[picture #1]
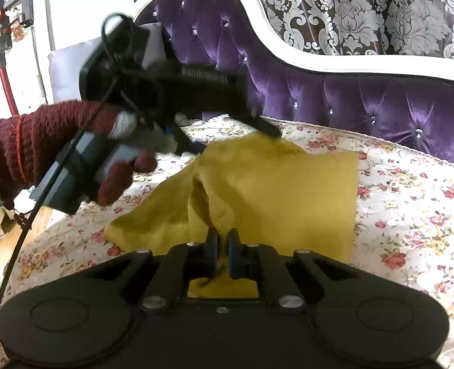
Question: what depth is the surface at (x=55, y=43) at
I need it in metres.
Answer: Roughly 0.519 meters from the viewpoint.

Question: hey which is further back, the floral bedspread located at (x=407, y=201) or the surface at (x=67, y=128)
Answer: The floral bedspread located at (x=407, y=201).

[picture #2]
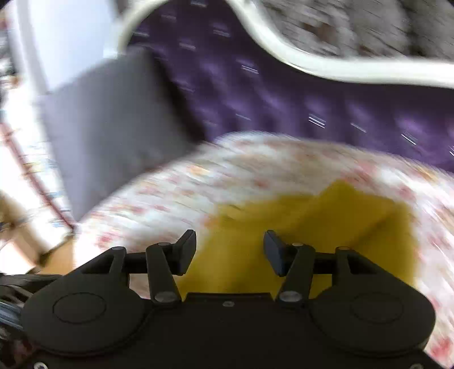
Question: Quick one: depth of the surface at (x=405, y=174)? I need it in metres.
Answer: The camera is 0.216 meters from the surface at (x=405, y=174).

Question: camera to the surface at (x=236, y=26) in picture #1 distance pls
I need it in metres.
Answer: Approximately 0.498 meters.

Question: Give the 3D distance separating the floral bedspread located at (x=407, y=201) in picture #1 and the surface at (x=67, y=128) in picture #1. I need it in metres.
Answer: Just about 0.350 meters.

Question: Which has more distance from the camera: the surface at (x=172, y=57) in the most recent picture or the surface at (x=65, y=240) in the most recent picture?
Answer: The surface at (x=65, y=240) in the most recent picture is the farther one.

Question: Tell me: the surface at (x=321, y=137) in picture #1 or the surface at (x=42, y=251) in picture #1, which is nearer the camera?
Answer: It looks like the surface at (x=42, y=251) in picture #1 is nearer.

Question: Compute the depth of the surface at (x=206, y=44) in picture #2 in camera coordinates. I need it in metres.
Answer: Estimated at 0.416 meters.

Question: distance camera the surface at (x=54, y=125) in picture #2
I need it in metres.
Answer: 0.343 meters from the camera.

